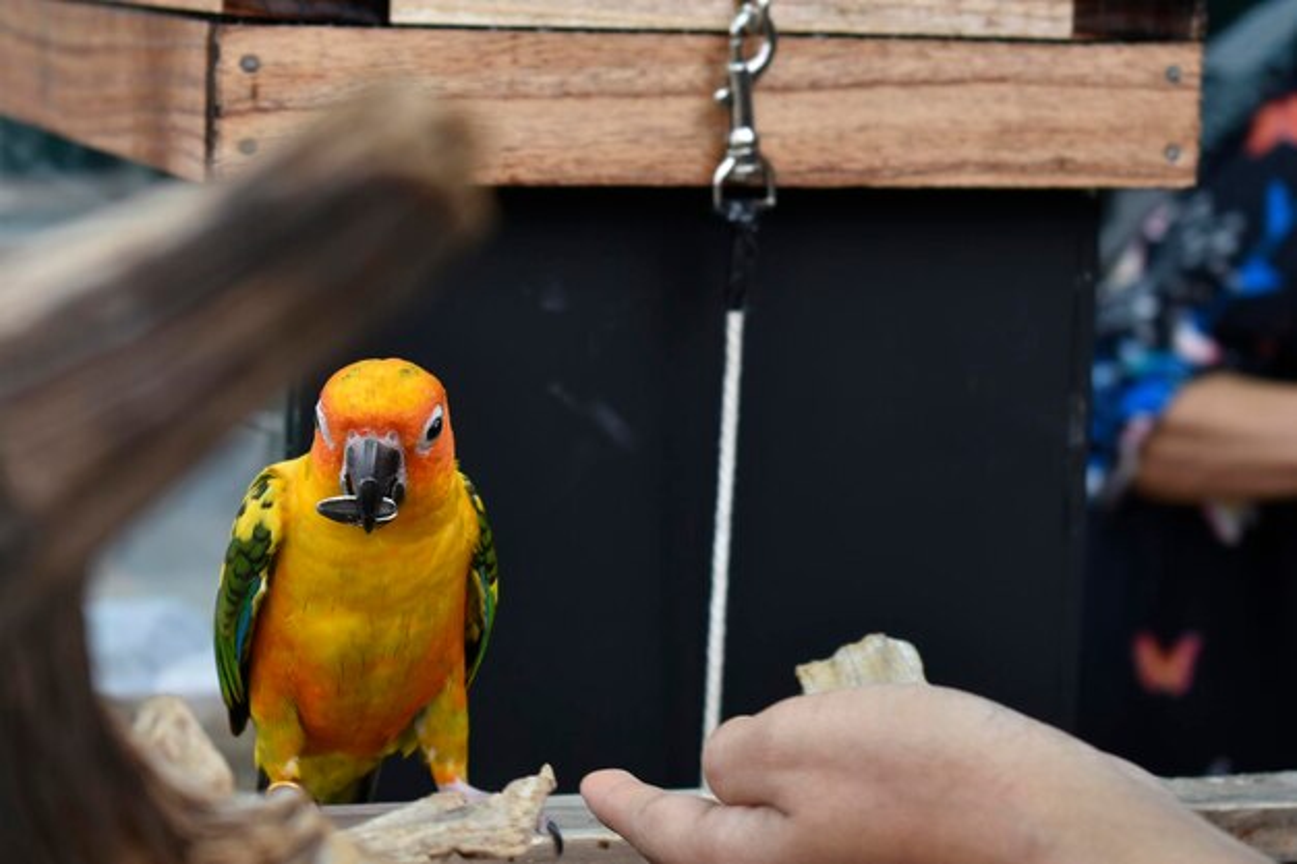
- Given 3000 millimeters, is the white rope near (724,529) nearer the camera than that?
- Yes
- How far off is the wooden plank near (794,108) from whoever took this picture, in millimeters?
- Roughly 1513 millimeters
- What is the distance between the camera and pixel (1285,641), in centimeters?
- Roughly 212 centimeters
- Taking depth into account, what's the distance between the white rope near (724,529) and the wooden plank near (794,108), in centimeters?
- Roughly 21 centimeters
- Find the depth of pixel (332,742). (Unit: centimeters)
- Roughly 141 centimeters
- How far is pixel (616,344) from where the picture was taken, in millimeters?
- Roughly 1577 millimeters
